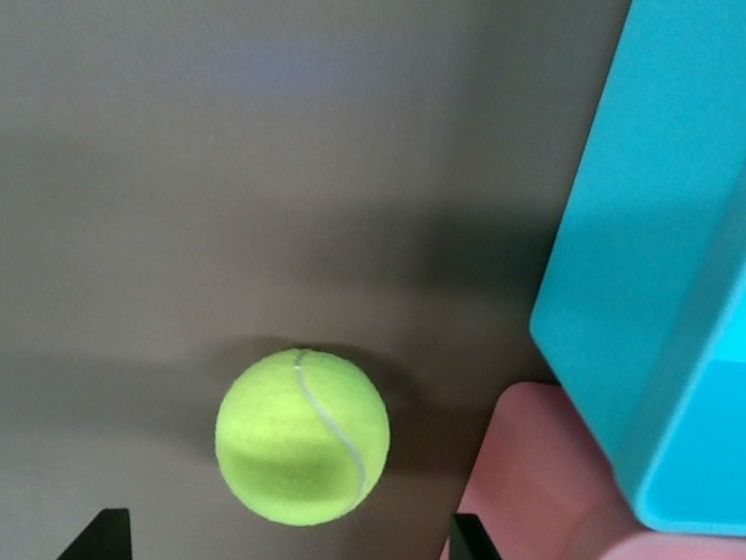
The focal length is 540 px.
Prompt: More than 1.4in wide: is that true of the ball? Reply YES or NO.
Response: YES

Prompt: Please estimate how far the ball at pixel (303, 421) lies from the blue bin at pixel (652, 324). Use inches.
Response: Just about 4.3in.

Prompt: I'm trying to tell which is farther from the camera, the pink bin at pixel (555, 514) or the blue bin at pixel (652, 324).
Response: Farther: the pink bin

